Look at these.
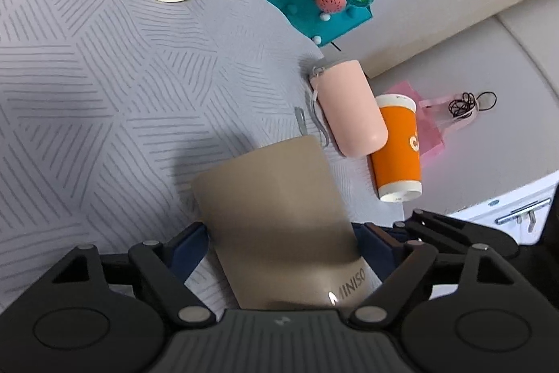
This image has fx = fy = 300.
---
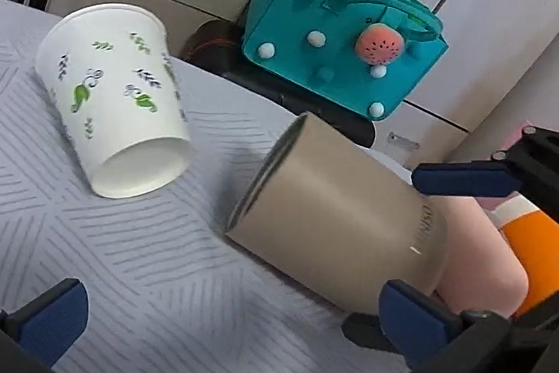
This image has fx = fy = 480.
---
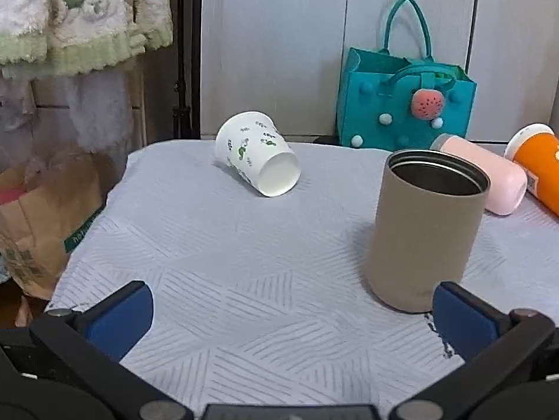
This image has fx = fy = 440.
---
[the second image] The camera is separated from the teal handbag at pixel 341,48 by 70.4 cm.
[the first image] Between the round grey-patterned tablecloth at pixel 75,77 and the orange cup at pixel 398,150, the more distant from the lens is the orange cup.
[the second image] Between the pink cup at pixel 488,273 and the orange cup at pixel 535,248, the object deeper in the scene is the orange cup.
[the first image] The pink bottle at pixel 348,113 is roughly 6.0 cm across.
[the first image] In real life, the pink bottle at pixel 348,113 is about 10.4 cm long.
